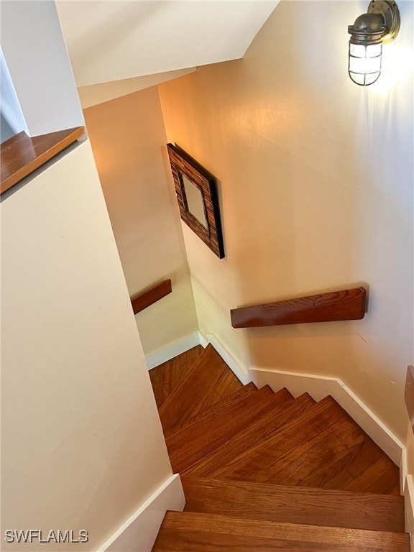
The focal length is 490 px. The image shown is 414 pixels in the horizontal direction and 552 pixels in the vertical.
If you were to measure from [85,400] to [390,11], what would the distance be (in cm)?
125

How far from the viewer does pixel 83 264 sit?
3.76 ft

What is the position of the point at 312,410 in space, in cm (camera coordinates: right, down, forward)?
(51, 66, 239)

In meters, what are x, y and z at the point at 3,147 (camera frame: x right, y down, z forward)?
(-0.42, -0.26, 1.00)

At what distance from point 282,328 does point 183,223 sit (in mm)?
1271

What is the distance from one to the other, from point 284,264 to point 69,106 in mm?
1501

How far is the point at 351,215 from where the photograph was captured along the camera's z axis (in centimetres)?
175

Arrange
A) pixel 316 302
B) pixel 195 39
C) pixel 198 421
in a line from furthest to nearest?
pixel 198 421, pixel 316 302, pixel 195 39

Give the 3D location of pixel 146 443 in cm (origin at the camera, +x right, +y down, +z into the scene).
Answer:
(-20, 54, 160)

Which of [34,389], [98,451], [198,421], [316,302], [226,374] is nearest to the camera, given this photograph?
[34,389]

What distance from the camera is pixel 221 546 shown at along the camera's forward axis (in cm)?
162

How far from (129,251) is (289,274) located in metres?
1.43

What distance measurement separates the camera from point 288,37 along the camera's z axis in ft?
5.53

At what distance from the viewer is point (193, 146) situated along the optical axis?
2879 mm

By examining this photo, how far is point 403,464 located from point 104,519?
1.16 meters

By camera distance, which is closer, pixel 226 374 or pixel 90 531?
pixel 90 531

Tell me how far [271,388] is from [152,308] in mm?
1179

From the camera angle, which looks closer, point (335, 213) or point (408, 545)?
point (408, 545)

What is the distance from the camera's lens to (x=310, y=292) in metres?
2.22

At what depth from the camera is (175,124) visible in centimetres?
303

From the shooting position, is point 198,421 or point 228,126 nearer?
point 228,126

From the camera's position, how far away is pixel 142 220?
3410 mm

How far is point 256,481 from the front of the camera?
2094 mm
